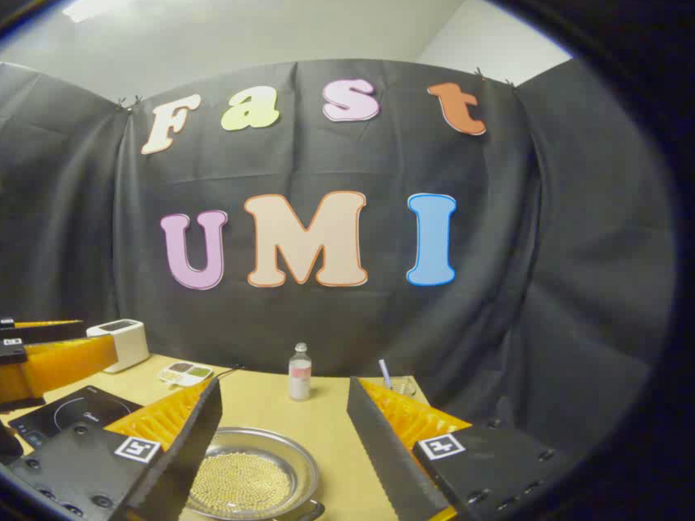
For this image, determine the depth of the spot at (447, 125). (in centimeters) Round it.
Around 78 cm
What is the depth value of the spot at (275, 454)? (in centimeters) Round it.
Around 37 cm
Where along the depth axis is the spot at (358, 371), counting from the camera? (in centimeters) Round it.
Around 83 cm
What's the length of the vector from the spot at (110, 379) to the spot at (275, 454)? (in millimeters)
Around 587 mm
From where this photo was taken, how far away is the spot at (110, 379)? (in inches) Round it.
Around 18 in
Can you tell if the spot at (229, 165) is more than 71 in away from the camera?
No
